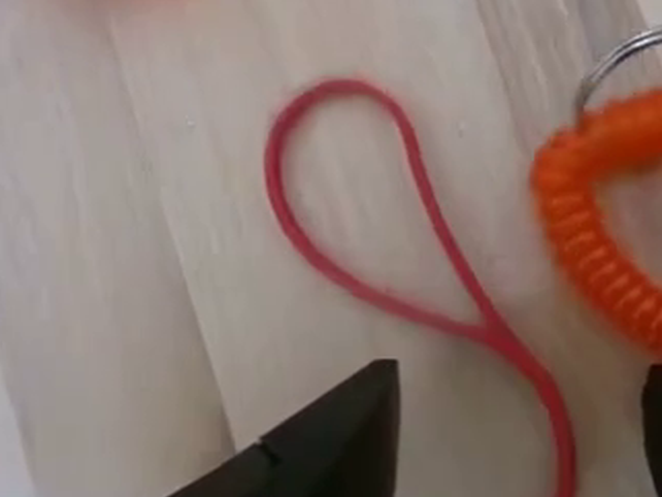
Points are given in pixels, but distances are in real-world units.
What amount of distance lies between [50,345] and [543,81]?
108 millimetres

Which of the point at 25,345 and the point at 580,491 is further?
the point at 25,345

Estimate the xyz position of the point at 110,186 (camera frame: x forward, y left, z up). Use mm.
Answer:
(139, 42, 12)

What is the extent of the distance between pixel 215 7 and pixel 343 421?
86 mm

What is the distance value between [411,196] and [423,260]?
1.1cm

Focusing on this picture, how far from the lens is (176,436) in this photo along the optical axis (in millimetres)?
134

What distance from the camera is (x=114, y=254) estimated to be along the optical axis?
0.455 feet

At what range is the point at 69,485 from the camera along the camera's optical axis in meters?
0.14

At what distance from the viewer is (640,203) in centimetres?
10.0

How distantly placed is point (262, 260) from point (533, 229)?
1.96 inches

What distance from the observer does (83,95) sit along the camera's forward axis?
0.14 m

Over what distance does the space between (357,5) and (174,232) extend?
0.05 meters

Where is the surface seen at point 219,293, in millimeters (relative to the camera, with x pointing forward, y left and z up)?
(130, 20, -9)

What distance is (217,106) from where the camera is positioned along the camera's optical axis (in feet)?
0.43

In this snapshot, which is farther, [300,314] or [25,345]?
[25,345]

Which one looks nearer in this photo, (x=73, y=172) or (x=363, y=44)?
(x=363, y=44)

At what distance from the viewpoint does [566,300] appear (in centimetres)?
10.6

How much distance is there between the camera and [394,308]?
11.7cm

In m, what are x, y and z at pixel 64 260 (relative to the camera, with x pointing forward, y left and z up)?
(0.143, 0.051, -0.003)

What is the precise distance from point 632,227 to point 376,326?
4.7cm

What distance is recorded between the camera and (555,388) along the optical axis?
0.11 metres
